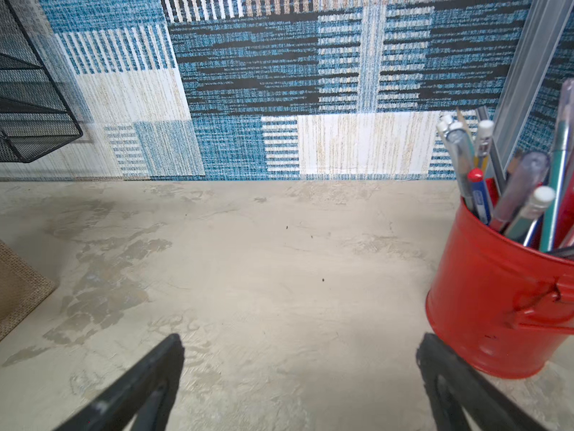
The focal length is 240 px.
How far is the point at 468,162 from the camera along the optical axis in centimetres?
13.0

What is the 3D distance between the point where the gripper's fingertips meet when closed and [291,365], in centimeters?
12.6

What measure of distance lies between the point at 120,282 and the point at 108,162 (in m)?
0.376

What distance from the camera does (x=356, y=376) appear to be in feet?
0.622

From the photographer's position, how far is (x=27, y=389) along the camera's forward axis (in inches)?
8.34

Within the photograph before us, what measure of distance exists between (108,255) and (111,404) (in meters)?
0.335

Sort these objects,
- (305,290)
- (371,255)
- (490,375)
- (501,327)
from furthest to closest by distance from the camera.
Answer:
(371,255) > (305,290) > (490,375) > (501,327)

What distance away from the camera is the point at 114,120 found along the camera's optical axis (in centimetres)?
51.1

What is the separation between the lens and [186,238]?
354 mm

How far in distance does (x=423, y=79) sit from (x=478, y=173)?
352 mm

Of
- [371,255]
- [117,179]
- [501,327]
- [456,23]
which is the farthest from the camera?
[117,179]

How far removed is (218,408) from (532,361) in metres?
0.232

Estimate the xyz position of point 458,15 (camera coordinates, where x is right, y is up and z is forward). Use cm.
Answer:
(25.7, 27.8, 34.1)

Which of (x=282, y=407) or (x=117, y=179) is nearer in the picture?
(x=282, y=407)

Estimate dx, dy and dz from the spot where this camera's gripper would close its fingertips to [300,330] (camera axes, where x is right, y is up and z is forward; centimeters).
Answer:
(0.7, -5.0, 13.0)

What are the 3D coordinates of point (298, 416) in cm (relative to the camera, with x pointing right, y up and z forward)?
(0.9, -13.5, 17.5)

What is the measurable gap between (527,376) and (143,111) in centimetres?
64.3

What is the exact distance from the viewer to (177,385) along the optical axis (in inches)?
3.78

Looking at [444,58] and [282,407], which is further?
[444,58]

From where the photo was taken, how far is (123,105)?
493 mm

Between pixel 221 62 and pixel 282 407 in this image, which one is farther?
pixel 221 62

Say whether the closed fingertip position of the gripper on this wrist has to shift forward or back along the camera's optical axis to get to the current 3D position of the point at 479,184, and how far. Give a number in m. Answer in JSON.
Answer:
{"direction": "forward", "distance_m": 0.035}

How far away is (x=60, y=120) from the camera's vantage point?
0.504 meters

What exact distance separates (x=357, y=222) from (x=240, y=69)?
1.054ft

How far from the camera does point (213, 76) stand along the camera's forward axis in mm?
443

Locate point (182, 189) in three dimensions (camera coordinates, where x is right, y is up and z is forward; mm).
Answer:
(-197, 46, 474)

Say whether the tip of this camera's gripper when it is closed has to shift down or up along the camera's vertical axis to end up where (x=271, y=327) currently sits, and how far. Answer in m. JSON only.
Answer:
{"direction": "down", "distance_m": 0.049}
